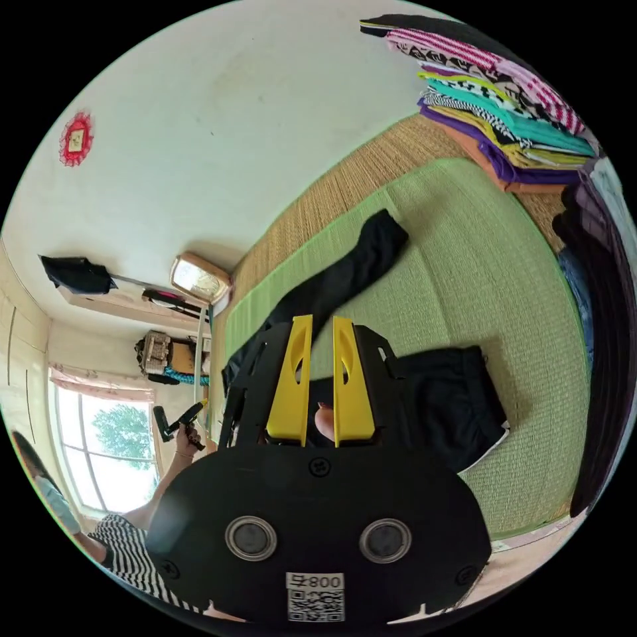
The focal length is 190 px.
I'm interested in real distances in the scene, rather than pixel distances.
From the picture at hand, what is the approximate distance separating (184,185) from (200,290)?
747 millimetres

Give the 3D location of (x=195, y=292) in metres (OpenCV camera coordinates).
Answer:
(-0.852, -0.226, 1.146)

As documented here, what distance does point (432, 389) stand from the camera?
10.02 inches

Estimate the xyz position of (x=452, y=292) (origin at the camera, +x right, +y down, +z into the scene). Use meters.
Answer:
(0.225, -0.053, 0.256)

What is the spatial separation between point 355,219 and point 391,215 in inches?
4.09

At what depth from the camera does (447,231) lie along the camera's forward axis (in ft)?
0.874

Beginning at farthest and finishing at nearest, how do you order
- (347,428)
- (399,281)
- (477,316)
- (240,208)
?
(240,208), (399,281), (477,316), (347,428)

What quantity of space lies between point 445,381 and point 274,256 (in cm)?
70.0

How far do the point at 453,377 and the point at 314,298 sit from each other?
14.09 inches

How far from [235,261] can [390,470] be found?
3.851ft

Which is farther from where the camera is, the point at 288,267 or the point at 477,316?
the point at 288,267

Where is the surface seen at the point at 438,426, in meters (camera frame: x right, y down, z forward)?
(0.190, 0.158, 0.226)

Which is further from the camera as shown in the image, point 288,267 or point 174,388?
point 174,388

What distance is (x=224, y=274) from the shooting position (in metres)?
1.012

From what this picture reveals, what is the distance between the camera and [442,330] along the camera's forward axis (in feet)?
0.855

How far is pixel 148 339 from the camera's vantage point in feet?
6.027

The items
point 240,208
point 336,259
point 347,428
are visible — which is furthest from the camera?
point 240,208

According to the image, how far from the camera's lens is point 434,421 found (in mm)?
234

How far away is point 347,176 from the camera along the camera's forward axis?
482mm

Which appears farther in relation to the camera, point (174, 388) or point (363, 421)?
point (174, 388)

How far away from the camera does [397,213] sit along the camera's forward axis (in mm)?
346

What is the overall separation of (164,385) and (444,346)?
11.458ft

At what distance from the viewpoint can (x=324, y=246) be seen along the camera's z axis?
502 millimetres
